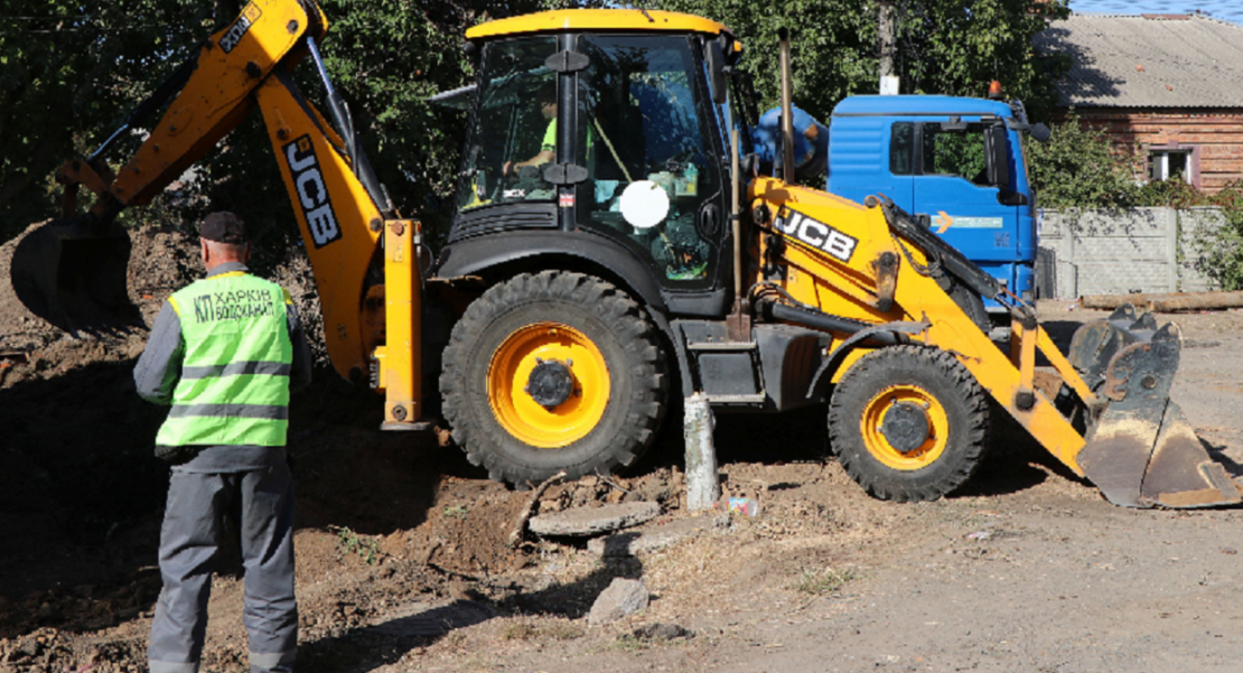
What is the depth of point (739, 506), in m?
6.77
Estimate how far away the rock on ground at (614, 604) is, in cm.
544.5
